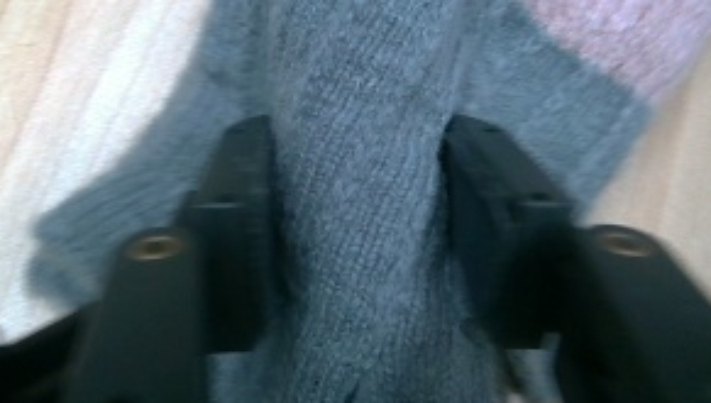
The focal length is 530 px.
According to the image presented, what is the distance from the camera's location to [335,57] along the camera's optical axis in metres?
0.093

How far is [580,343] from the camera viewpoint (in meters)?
0.069

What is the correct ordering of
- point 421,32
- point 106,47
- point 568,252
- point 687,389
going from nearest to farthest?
1. point 687,389
2. point 568,252
3. point 421,32
4. point 106,47

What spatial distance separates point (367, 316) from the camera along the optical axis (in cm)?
8.6

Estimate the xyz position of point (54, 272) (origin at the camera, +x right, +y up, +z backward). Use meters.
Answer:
(-0.057, -0.013, -0.097)

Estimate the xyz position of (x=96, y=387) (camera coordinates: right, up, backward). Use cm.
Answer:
(-2.4, -1.8, -4.9)

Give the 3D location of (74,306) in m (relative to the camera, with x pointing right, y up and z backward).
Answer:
(-0.052, -0.019, -0.096)

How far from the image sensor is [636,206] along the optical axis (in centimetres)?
12.2

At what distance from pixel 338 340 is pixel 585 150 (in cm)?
6.2

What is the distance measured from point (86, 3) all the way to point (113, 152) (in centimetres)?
3.9

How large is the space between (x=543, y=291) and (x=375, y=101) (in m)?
0.041

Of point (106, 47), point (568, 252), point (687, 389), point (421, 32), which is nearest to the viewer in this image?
point (687, 389)

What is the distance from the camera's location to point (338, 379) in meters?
0.086

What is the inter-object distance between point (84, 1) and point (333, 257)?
8.9cm

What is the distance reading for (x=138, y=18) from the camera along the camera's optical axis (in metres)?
0.121

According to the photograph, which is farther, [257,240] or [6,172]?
[6,172]

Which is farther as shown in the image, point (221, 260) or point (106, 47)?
point (106, 47)

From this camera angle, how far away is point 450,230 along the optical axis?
93mm

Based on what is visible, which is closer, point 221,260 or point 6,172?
point 221,260

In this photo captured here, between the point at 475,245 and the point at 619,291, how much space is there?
24 millimetres

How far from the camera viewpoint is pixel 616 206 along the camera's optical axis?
4.67 inches

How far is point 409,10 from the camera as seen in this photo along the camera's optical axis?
3.73 inches

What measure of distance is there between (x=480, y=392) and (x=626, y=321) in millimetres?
39
